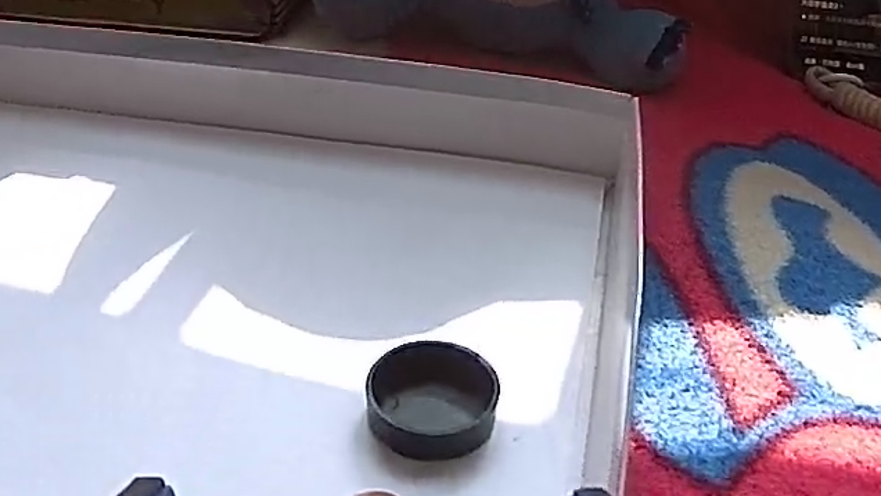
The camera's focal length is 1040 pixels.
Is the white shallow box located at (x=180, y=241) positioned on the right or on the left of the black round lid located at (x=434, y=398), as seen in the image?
left
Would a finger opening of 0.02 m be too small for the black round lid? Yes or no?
yes
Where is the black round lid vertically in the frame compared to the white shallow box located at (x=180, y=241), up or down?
down
